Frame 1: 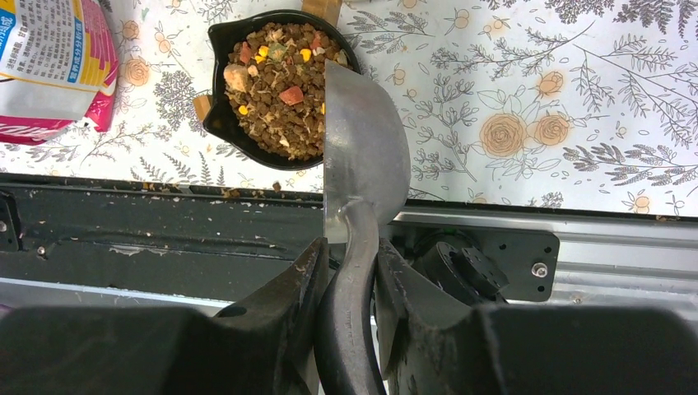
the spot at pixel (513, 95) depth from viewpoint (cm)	31
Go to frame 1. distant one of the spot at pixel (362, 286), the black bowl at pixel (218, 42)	black bowl at pixel (218, 42)
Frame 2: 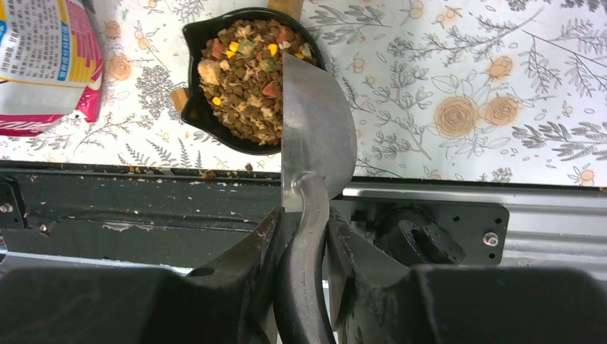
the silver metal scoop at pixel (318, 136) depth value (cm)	15
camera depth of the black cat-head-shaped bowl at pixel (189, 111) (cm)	28
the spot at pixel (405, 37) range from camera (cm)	29
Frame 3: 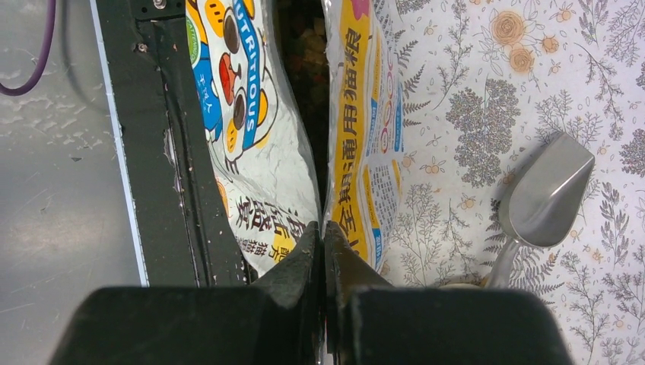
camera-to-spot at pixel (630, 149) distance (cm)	40
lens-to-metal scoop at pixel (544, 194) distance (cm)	39
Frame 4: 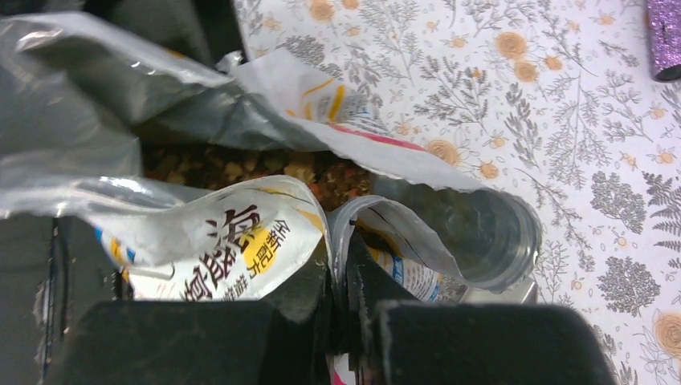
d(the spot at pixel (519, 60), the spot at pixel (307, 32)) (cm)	27
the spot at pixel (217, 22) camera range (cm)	25
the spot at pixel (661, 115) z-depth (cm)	41
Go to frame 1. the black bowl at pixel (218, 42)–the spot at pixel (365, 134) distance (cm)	19
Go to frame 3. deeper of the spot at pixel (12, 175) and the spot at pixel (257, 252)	spot at pixel (12, 175)
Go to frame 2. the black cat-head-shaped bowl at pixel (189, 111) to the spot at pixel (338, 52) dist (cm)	15
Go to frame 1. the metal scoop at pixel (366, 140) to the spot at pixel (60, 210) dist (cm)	45
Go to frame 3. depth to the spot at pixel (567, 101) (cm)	40
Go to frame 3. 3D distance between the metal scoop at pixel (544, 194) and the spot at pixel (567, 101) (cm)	12
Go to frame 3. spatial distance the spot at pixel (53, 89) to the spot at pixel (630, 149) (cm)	70
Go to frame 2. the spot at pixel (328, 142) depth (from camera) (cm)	15
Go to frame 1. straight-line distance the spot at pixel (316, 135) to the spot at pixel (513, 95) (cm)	18
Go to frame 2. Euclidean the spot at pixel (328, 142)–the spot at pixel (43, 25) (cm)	27
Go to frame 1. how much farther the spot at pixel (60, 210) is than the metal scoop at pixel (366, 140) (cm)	27
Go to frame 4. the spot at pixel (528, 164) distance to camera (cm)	39
